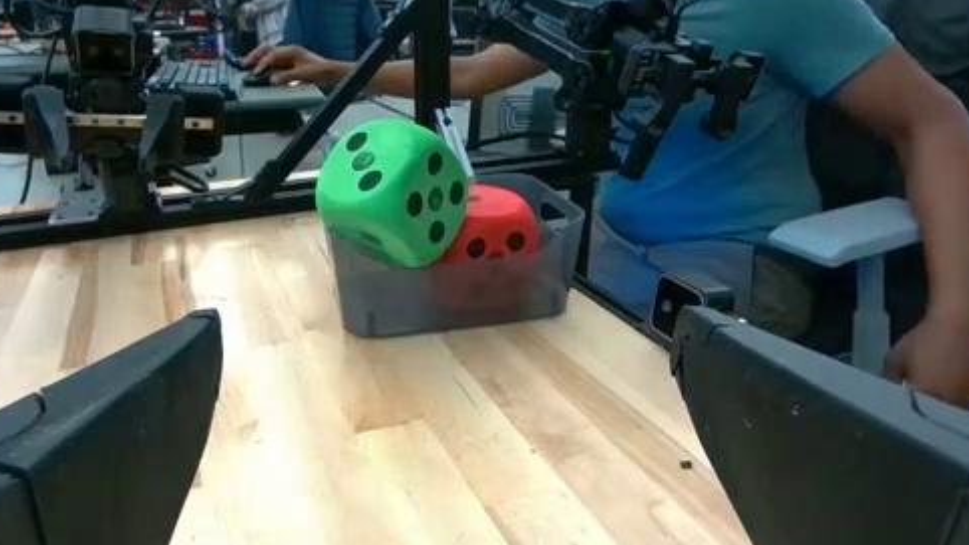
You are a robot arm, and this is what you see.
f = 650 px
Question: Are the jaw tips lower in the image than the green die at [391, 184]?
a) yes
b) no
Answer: a)

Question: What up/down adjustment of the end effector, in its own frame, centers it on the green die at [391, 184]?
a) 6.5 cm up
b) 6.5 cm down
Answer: b)

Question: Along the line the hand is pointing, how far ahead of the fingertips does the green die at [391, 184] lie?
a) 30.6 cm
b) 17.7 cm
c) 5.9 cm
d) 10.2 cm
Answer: a)

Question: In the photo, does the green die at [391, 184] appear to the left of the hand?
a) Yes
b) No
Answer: a)

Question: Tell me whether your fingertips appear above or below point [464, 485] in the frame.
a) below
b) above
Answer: b)

